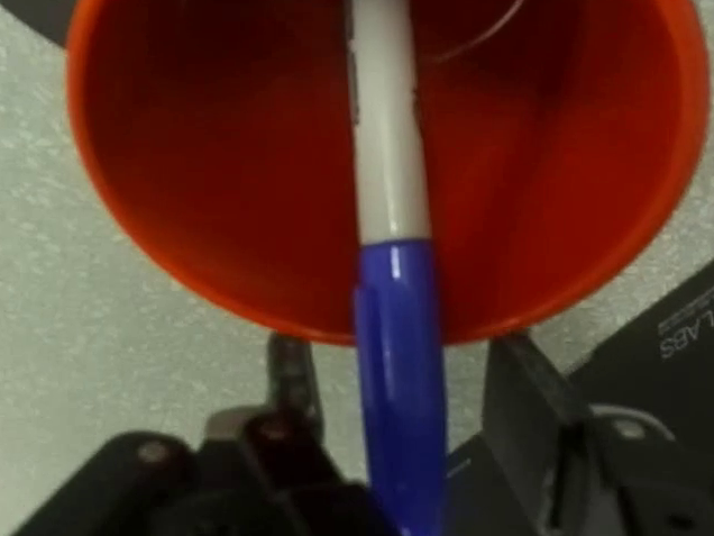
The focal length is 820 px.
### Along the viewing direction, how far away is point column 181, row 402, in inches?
12.9 in.

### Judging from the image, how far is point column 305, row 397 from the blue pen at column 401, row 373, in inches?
0.7 in.

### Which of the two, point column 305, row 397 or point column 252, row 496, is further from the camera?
Point column 305, row 397.

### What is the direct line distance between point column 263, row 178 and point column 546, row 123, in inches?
2.2 in.

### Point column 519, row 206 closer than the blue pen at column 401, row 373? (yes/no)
No.

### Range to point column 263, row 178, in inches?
6.5 in.

